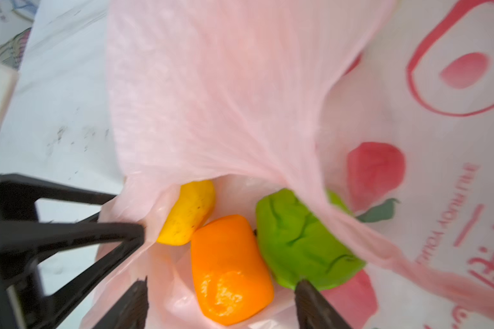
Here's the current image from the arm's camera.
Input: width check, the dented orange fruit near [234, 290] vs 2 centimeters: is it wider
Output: Yes.
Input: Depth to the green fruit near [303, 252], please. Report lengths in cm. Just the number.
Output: 12.5
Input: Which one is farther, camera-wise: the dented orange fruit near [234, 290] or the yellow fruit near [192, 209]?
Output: yellow fruit
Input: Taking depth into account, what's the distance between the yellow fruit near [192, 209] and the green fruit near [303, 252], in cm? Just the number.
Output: 8.5
